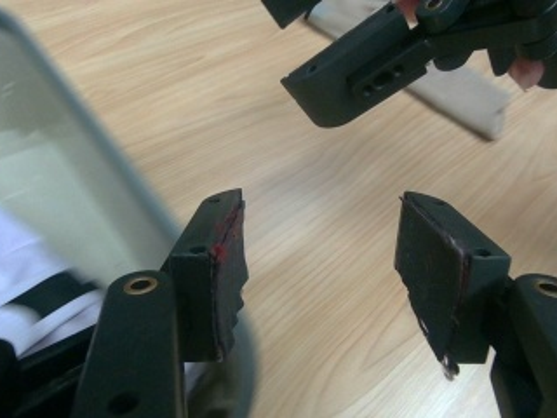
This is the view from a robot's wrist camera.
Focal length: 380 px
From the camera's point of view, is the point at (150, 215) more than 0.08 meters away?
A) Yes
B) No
A)

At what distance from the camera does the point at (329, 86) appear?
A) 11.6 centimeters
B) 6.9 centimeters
A)

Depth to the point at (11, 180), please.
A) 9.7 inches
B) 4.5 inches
A)

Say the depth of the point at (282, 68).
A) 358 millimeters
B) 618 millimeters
A)

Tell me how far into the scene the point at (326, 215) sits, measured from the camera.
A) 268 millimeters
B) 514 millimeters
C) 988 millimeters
A)

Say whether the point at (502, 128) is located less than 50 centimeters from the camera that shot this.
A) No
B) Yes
B)

